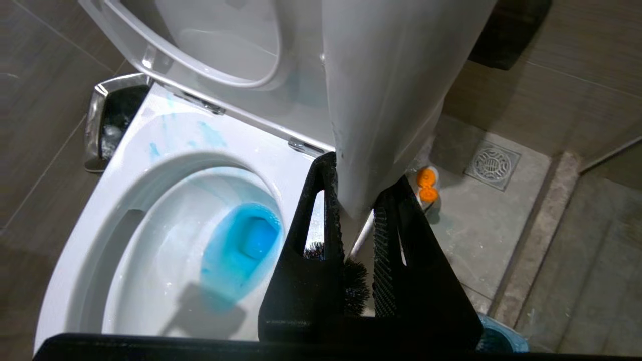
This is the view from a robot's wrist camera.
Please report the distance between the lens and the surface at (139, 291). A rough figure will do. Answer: Roughly 52 centimetres from the viewpoint.
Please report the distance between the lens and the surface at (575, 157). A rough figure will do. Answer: Roughly 69 centimetres from the viewpoint.
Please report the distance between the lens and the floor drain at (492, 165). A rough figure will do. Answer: Roughly 78 centimetres from the viewpoint.
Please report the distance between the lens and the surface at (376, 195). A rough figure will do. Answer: Roughly 10 centimetres from the viewpoint.
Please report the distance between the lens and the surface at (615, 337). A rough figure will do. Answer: Roughly 61 centimetres from the viewpoint.
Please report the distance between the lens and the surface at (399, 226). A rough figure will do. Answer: Roughly 9 centimetres from the viewpoint.
